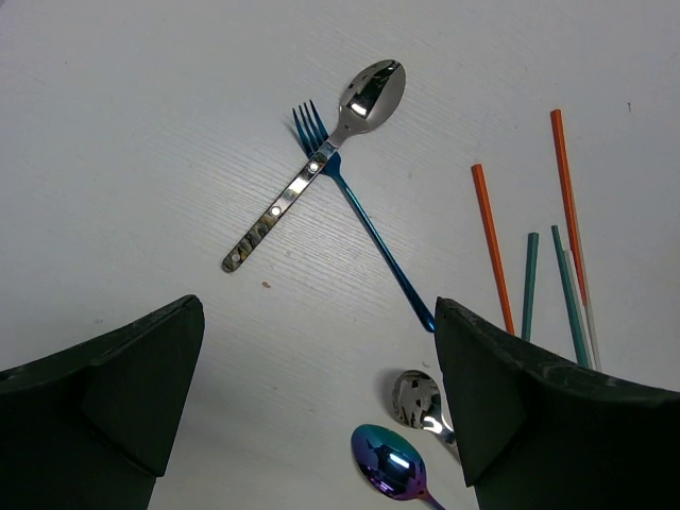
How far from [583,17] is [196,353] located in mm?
488

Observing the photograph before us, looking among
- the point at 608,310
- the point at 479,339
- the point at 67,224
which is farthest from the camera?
the point at 608,310

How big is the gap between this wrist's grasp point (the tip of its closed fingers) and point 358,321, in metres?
0.196

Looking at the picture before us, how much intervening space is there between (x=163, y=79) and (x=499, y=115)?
11.48 inches

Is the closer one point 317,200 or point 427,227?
point 317,200

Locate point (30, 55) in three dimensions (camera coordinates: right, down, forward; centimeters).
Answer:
(-21.4, -14.4, 29.2)

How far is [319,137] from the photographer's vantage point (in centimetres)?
33.6

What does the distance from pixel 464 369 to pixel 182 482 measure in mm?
275

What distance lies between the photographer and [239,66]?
1.074ft

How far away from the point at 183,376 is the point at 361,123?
261 mm

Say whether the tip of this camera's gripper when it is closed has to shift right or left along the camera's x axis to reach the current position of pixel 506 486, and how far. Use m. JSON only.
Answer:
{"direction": "right", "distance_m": 0.042}

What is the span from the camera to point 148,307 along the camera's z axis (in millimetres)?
303

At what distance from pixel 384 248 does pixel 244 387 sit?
156 mm

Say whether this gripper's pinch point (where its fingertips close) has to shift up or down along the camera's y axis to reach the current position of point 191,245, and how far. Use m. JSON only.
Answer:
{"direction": "up", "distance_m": 0.027}

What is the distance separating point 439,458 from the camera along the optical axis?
35.3 cm

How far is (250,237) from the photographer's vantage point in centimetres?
31.7

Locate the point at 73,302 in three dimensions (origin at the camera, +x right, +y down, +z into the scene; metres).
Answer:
(-0.182, 0.030, 0.291)

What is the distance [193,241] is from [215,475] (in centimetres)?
17.5

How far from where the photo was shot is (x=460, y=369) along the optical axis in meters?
0.118

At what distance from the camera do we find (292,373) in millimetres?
326

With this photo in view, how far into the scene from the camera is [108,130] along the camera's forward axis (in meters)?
0.302

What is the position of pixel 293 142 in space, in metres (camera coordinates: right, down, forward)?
(-0.031, -0.093, 0.334)

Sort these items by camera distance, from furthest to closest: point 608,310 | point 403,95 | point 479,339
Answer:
1. point 608,310
2. point 403,95
3. point 479,339

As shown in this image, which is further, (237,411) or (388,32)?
(388,32)

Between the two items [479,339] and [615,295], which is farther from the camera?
[615,295]

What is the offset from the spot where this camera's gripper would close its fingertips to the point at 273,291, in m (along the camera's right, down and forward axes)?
(-0.040, 0.009, 0.176)

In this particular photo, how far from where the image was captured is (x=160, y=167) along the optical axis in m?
0.310
